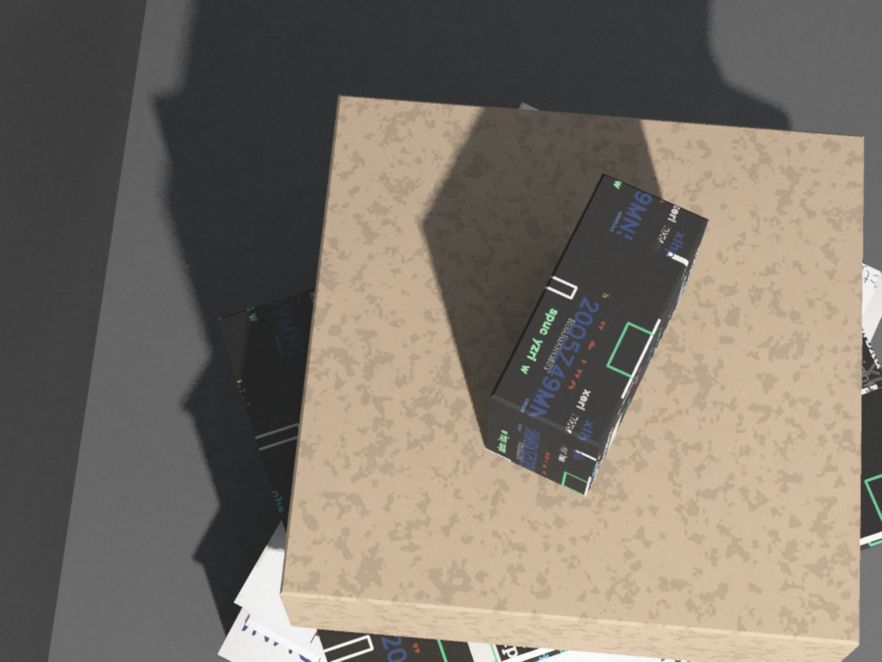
Which object has the greater depth, the box at pixel (x=694, y=450) or the spot at pixel (x=493, y=101)? -> the spot at pixel (x=493, y=101)
Determine whether the spot at pixel (x=675, y=528) is positioned farther from the camera than the spot at pixel (x=785, y=96). Return a boolean. -> false
From the viewpoint of this shot, is the spot at pixel (x=870, y=552) under 30 cm away? Return a boolean. -> false
In this picture, how far from the camera is the spot at pixel (x=719, y=378), in cm? Roughly is fine. -> approx. 50 cm
Can you tell how far the spot at pixel (x=519, y=471) is from the camera, in cm? Roughly is fine. -> approx. 49 cm
Find the real distance, not the image one, between the box at pixel (x=694, y=450) and the spot at pixel (x=538, y=616). I need it in cm. Roughly is fine. -> approx. 6 cm
Tell me if the spot at pixel (x=538, y=616) is beyond 22 cm from the camera. Return a boolean. -> true
The spot at pixel (x=785, y=96) to the spot at pixel (x=519, y=471), how far, in cm? Roughly is fine. -> approx. 25 cm
